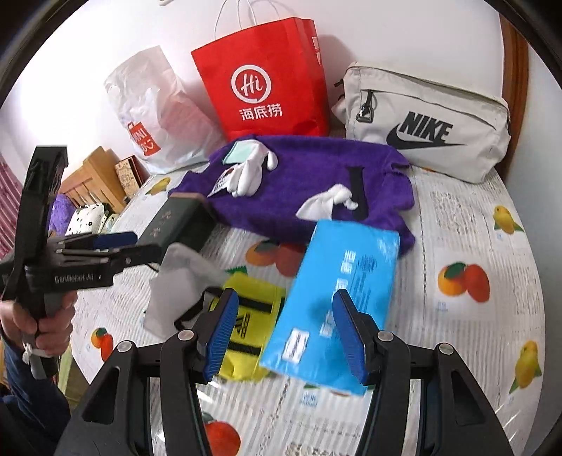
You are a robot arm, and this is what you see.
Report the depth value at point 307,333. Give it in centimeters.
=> roughly 15.5 cm
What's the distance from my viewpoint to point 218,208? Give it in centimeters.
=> roughly 30.6 cm
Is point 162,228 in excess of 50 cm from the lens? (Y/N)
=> N
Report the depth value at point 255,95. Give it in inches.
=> roughly 13.7 in
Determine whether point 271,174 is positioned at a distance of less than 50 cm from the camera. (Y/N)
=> Y
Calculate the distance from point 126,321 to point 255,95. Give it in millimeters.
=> roughly 461 mm
